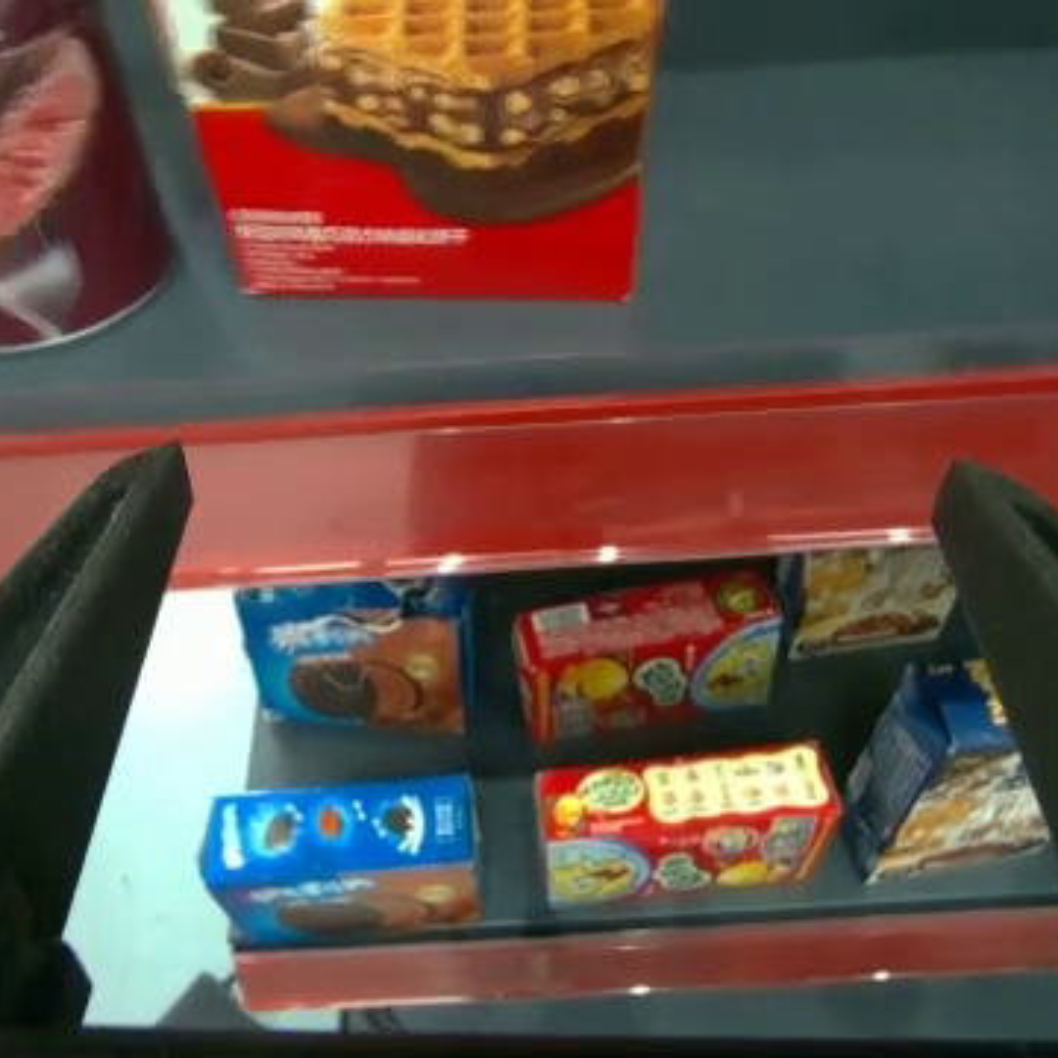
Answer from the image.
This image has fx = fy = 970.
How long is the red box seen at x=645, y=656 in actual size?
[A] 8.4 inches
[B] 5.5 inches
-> [B] 5.5 inches
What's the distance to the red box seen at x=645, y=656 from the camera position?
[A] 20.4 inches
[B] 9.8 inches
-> [A] 20.4 inches
